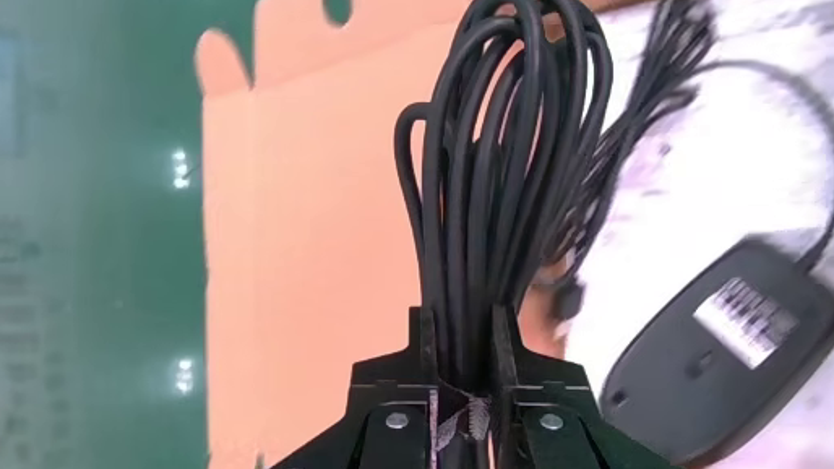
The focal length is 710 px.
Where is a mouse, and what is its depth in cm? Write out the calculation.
Position in the image: (735, 341)
Opposite edges: (666, 307), (779, 409)
Apparent size = √((779 − 666)² + (409 − 307)²) = 152 px
Actual size ≈ 5.7 cm
Distance from the camera = focal length × actual size / apparent size = 710 × 5.7 / 152 = 26.6 cm
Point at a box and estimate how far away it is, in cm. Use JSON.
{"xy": [305, 224], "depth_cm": 39.6}
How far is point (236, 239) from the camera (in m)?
0.442
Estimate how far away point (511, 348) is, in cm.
14.9
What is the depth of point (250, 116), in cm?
42.6
